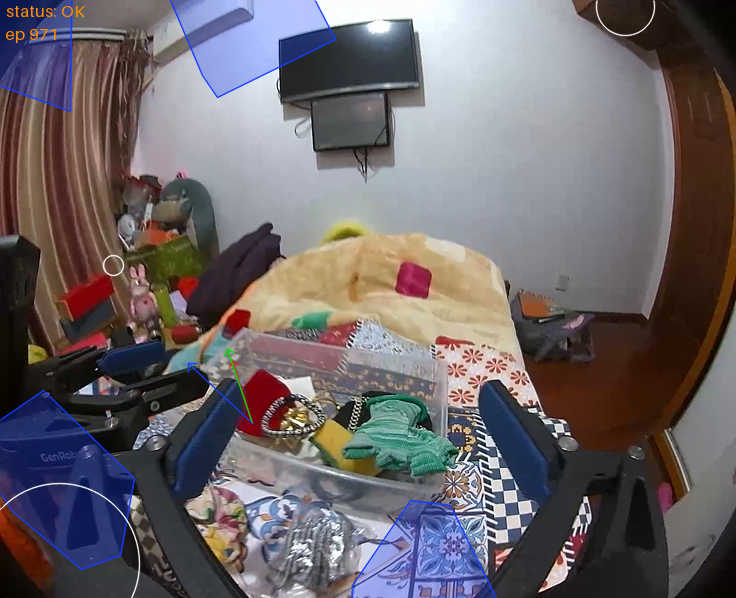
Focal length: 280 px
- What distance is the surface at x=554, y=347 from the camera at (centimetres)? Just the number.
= 111.0
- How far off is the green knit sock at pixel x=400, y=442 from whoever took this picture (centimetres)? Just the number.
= 18.1
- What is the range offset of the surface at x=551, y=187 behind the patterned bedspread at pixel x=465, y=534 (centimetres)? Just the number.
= 98.4
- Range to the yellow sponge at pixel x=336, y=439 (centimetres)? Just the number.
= 21.2
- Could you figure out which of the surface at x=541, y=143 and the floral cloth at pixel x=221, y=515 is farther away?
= surface at x=541, y=143
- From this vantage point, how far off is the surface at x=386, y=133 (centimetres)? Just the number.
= 118.2
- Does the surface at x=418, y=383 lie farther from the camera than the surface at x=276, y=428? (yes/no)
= yes
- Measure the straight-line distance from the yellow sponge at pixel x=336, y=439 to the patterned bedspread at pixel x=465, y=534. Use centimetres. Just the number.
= 15.1
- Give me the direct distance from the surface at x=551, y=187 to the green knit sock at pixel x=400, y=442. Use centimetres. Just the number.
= 157.2
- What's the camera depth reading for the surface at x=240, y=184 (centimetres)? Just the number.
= 150.4
